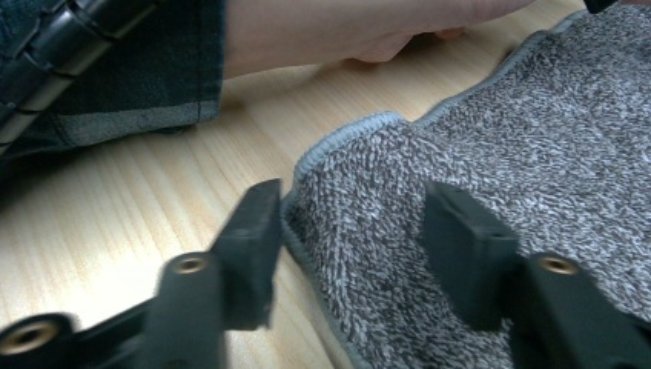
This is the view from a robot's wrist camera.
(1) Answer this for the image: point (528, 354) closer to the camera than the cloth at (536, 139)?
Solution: Yes.
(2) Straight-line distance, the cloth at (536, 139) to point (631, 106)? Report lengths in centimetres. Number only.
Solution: 5.1
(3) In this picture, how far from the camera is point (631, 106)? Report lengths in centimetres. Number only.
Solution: 14.4
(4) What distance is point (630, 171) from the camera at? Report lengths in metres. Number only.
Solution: 0.127
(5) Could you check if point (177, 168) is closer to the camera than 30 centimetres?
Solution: Yes.
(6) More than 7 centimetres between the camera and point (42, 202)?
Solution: Yes.
